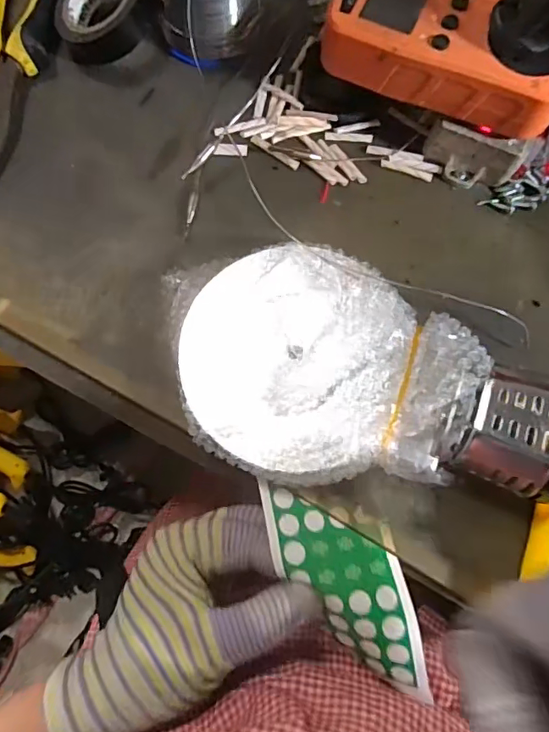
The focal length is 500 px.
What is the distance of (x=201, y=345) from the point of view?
0.259m

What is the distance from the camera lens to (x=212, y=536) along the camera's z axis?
0.250m

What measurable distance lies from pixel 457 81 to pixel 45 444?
94.9 cm

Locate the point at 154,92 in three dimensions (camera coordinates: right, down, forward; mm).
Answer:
(-75, -171, 307)

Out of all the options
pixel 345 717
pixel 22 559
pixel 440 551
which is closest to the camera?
pixel 345 717

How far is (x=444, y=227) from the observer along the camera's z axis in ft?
0.990

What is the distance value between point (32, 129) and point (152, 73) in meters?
0.082

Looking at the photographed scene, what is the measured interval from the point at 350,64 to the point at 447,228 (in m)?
0.107

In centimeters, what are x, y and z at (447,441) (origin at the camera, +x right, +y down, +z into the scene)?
(7.7, 3.3, 23.1)

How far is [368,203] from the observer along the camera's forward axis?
302 mm

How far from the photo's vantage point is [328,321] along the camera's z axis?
25.9 cm

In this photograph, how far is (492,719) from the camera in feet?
0.501

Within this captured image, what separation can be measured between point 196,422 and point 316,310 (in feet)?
0.272

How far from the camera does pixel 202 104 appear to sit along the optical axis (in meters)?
0.309

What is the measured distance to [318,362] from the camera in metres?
0.254

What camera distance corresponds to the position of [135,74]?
30.7 cm

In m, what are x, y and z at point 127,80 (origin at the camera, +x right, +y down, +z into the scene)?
(-0.092, -0.180, 0.306)

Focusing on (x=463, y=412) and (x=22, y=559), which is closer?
(x=463, y=412)

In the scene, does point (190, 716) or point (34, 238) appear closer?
point (190, 716)

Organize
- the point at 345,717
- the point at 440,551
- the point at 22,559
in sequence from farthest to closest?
the point at 22,559
the point at 440,551
the point at 345,717

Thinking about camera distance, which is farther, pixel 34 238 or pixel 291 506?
pixel 34 238

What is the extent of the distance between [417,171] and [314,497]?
0.656 feet

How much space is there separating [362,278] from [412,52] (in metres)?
0.113
